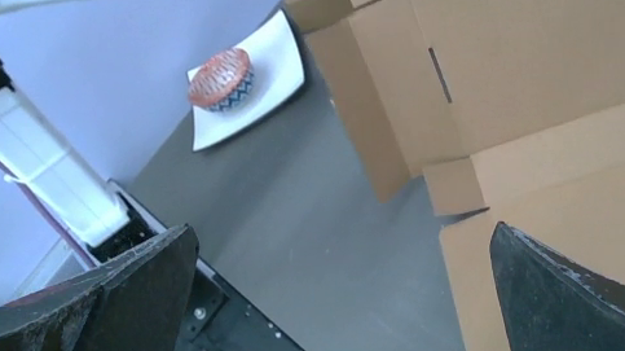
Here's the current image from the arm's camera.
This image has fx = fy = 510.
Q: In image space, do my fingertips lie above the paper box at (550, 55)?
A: no
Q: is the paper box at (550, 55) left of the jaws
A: no
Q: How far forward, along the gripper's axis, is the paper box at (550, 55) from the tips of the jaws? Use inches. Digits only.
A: 13
